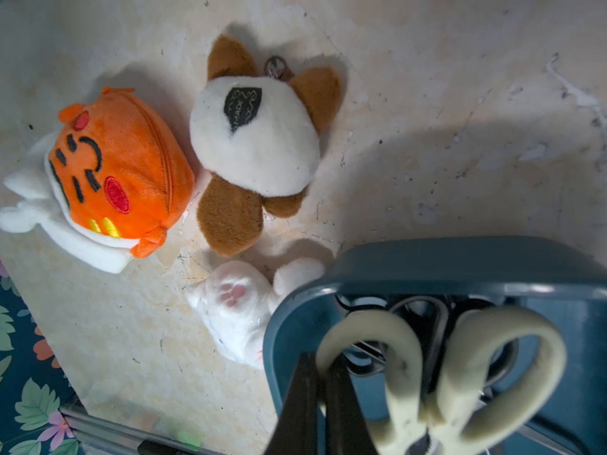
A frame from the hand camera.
Compared with point [244, 298], is point [38, 135] closer to the camera?
no
Is the gap between the camera and point [491, 58] smaller than 50 millimetres?
no
What is the direct line distance between point [491, 58] and point [179, 201] in millimetres? A rough figure will do.
It's about 173 millimetres.
Please tell me the depth of point [9, 136] as seen from the camera. (Unit: millimetres) A rough figure will do.
It's about 255 millimetres away.
does point [359, 40] sit further than 260 millimetres away from the lens
no
